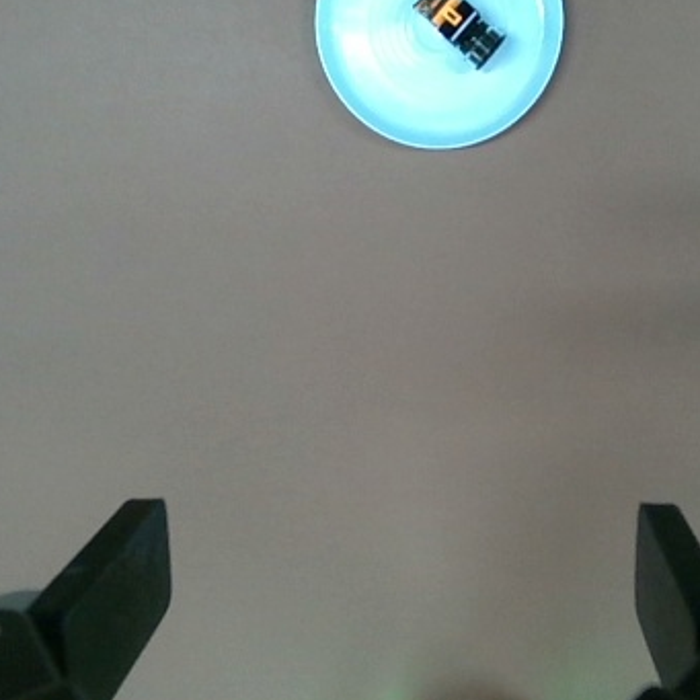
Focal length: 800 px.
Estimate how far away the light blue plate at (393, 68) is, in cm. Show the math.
Real size ≈ 18.5 cm
Edges: (317, 21), (563, 21)
Size in pixels = 563 - 317 = 246 px
Distance from the camera = focal length · real size / size in pixels = 800 · 18.5 / 246 = 60.2 cm
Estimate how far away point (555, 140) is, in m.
0.62
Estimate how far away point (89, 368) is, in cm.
67.3
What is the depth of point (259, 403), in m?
0.67
